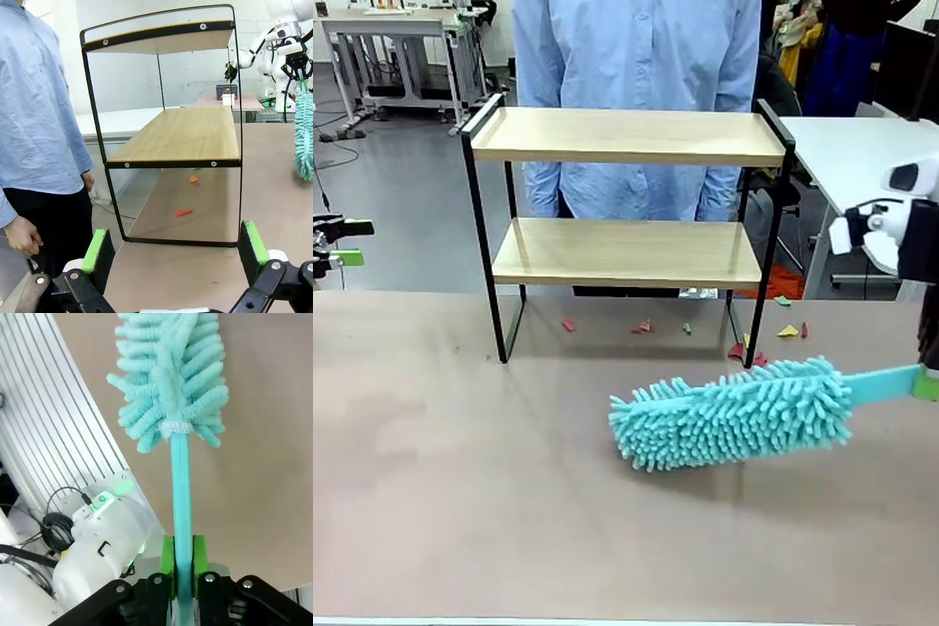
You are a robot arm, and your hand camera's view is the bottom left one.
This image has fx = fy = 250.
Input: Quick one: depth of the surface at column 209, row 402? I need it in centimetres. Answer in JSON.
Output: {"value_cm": 11.9}
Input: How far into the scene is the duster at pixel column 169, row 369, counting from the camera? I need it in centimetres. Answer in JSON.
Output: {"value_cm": 11.6}
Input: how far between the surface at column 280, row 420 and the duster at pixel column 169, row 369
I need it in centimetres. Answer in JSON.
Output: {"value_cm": 21.6}
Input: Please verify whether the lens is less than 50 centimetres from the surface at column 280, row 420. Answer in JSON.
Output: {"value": true}
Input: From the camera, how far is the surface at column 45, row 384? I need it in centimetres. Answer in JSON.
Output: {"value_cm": 46.1}
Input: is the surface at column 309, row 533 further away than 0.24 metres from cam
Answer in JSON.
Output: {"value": true}
